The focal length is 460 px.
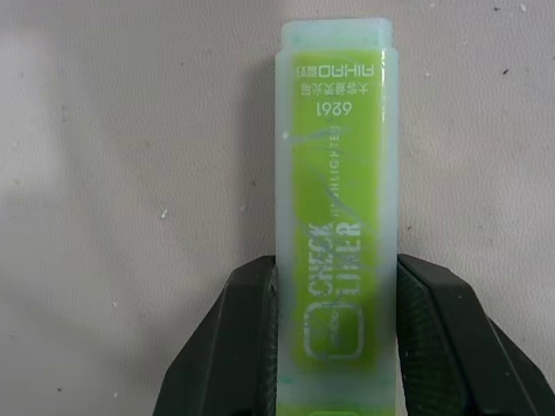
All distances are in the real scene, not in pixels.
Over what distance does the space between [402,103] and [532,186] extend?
0.033m

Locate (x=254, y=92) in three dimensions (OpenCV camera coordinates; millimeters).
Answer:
(-5, -24, 100)

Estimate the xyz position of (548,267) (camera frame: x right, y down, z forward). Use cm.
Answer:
(5.7, 1.2, 9.4)

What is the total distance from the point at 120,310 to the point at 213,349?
5.1cm

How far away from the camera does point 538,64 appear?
0.315 ft

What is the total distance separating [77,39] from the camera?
0.385 feet

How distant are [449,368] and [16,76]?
4.75 inches

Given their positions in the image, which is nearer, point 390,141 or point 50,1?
point 390,141

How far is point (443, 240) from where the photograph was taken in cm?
9.2

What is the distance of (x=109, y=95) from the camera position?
11.5cm

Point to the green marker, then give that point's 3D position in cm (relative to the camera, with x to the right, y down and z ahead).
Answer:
[338,292], at (1.2, 1.7, 9.0)

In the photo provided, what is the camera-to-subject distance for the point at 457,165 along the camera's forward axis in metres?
0.094

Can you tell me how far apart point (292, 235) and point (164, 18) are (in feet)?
0.197

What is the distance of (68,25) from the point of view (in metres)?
0.118

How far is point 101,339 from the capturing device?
0.373 feet

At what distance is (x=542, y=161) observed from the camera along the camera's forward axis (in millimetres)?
95
